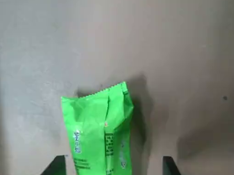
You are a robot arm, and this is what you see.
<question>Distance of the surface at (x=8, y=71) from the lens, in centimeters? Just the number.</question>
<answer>17.2</answer>
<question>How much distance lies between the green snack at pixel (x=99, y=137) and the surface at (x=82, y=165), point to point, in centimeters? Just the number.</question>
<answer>2.7</answer>
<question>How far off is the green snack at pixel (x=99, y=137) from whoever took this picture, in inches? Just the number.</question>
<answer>4.9</answer>
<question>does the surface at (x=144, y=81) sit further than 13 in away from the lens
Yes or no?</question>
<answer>no</answer>
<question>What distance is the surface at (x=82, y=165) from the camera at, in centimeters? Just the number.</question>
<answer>13.0</answer>
